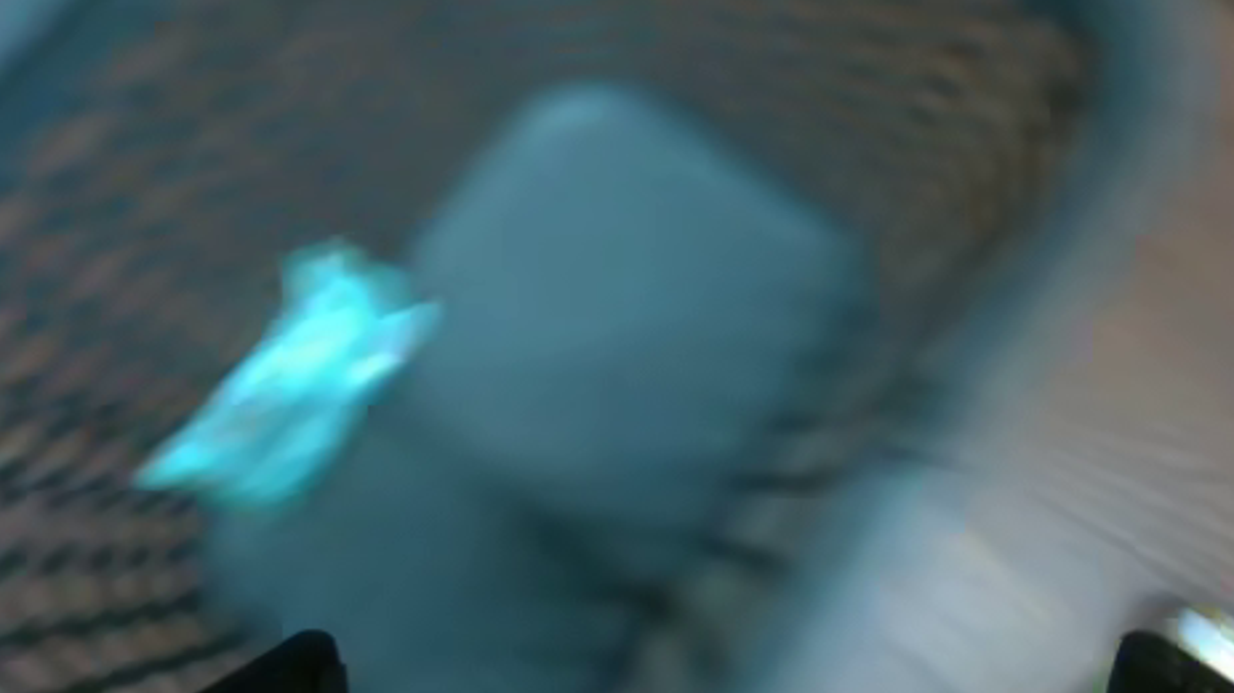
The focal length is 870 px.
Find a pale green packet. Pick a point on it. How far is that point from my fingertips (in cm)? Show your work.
Where the fingertips would meet: pixel (703, 682), depth ≈ 9.5 cm
Pale green packet: pixel (262, 438), depth ≈ 42.1 cm
Ahead = object depth − fingertip depth = 42.1 − 9.5 = 32.6 cm
Right of the fingertips ≈ -21.9 cm
Down from the fingertips ≈ -0.3 cm
Distance = √(ahead² + right² + down²) = √(32.6² + (-21.9)² + (-0.3)²) = 39.3 cm
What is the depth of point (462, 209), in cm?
48.8
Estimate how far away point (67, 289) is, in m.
0.321
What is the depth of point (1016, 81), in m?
0.306
